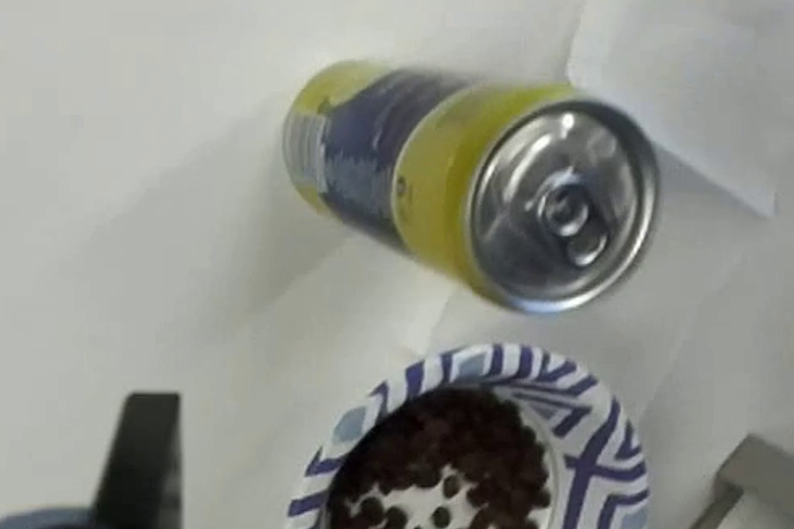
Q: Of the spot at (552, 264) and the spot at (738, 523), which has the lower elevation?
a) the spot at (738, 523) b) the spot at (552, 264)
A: a
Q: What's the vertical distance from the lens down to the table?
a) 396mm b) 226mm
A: a
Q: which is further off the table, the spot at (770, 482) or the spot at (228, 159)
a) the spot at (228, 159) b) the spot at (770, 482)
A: b
